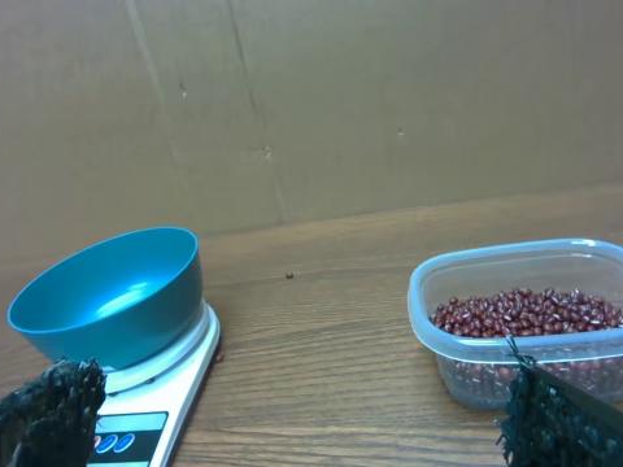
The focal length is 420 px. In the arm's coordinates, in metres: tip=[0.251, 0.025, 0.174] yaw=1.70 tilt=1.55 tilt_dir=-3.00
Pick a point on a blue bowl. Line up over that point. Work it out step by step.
Blue bowl: pixel (109, 297)
Going straight down, the gripper lands: below the image
Gap right in the image ≈ -0.249 m
Gap up in the image ≈ 0.299 m
Image right, in the arm's axes = (cos(yaw), sin(yaw)) = (cos(1.70), sin(1.70)) = (-0.129, 0.992)
Image up, in the arm's axes = (-sin(yaw), cos(yaw)) = (-0.992, -0.129)
Move = gap right × image right + gap up × image up = -0.249 × (-0.129, 0.992) + 0.299 × (-0.992, -0.129) = (-0.264, -0.286) m
Target = tip + move = (0.251, 0.025) + (-0.264, -0.286) = (-0.013, -0.261) m
Length of the move = √((-0.264)² + (-0.286)²) = 0.389 m
Lined up already (within 0.02 m)? 0.389 ≥ 0.02, so no
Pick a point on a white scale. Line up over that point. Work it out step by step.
White scale: pixel (144, 422)
Going straight down, the gripper lands: below the image
Gap right in the image ≈ -0.165 m
Gap up in the image ≈ 0.152 m
Image right, in the arm's axes = (cos(yaw), sin(yaw)) = (cos(1.70), sin(1.70)) = (-0.129, 0.992)
Image up, in the arm's axes = (-sin(yaw), cos(yaw)) = (-0.992, -0.129)
Move = gap right × image right + gap up × image up = -0.165 × (-0.129, 0.992) + 0.152 × (-0.992, -0.129) = (-0.129, -0.183) m
Target = tip + move = (0.251, 0.025) + (-0.129, -0.183) = (0.122, -0.158) m
Length of the move = √((-0.129)² + (-0.183)²) = 0.224 m
Lined up already (within 0.02 m)? 0.224 ≥ 0.02, so no
